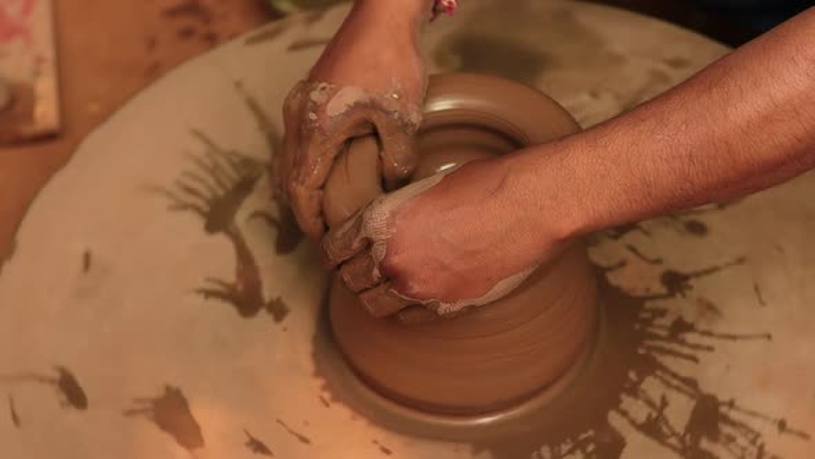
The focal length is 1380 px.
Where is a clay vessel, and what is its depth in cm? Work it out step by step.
Location: (492, 331)
Opposite edges: (467, 76), (467, 414)
Apparent span = 414 − 76 = 338 px
Real span ≈ 20.0 cm
Distance from the camera = focal length × real span ÷ apparent span = 1380 × 20.0 ÷ 338 = 81.7 cm
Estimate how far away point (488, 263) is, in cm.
76.0
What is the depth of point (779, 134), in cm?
71.1
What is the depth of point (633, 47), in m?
0.99
